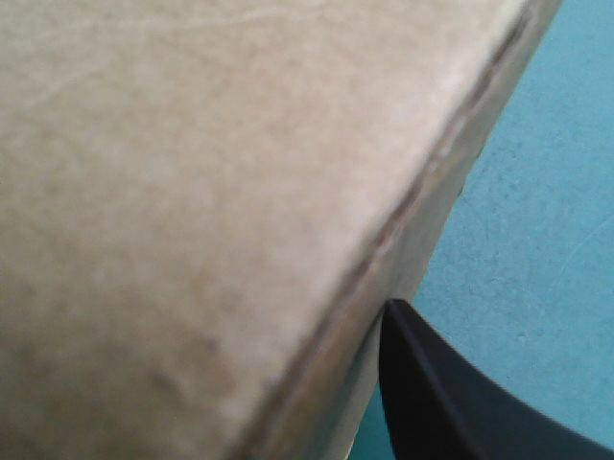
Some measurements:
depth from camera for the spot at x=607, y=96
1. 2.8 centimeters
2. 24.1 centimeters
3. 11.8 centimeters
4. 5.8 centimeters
2. 24.1 centimeters
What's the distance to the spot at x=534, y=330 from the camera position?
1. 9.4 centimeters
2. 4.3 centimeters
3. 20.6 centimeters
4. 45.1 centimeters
3. 20.6 centimeters
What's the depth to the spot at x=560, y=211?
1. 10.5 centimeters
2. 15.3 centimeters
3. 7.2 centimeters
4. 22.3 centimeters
4. 22.3 centimeters
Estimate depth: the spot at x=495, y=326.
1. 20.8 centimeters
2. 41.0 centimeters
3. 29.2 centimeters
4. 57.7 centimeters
1. 20.8 centimeters
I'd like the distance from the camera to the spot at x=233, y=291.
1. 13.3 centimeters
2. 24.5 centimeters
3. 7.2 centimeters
3. 7.2 centimeters
